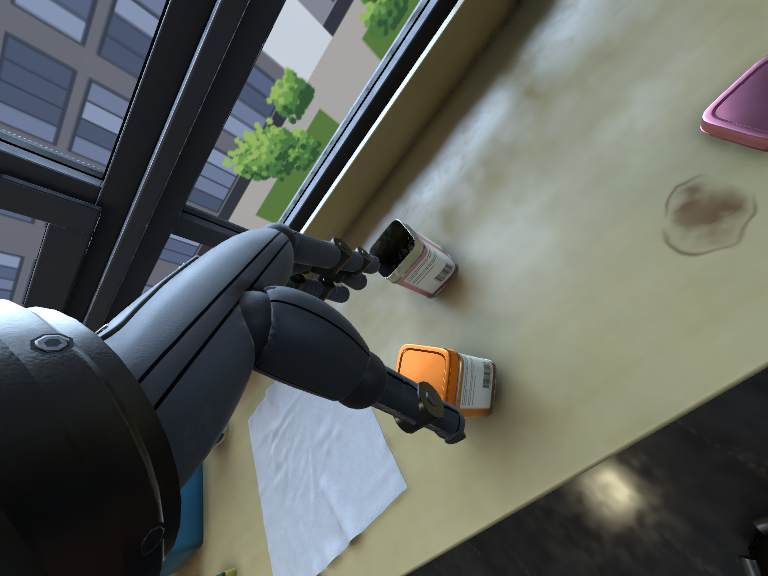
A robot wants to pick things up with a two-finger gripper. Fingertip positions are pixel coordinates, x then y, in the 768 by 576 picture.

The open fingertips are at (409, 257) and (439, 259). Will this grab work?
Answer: Yes

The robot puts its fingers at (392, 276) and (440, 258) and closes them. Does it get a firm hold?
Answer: No

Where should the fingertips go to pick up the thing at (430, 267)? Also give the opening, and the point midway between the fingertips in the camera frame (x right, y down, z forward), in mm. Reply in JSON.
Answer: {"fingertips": [[396, 289], [429, 238]], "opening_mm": 89, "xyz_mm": [42, -35, 441]}

